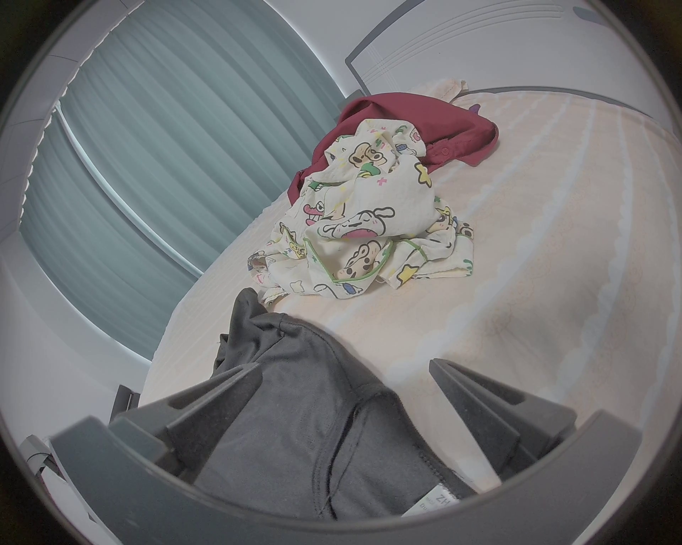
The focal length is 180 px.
Work out how far pixel 180,258 is from the camera's viewpoint.
A) 255.9 cm
B) 120.7 cm
B)
2 cm — is pixel 193,403 closer than that to the camera?
A) Yes
B) No
B)
If I'm looking through this camera, how far away is pixel 307,134?
A) 116.0 cm
B) 239.4 cm
A)
Estimate the camera's range to pixel 251,347.
A) 21.0 cm
B) 51.1 cm
C) 13.5 cm
D) 32.8 cm
A)
Find the depth of pixel 210,298.
A) 54.6 cm
B) 85.1 cm
A)
the depth at pixel 252,430?
A) 6.6 cm
B) 13.7 cm
C) 19.8 cm
D) 9.5 cm
B)
